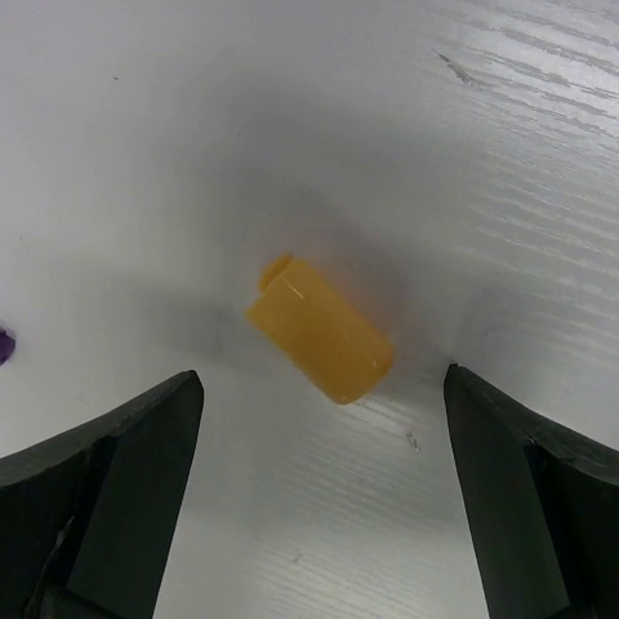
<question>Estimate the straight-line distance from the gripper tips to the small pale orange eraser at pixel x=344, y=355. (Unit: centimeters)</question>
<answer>Something like 1.2 centimeters.</answer>
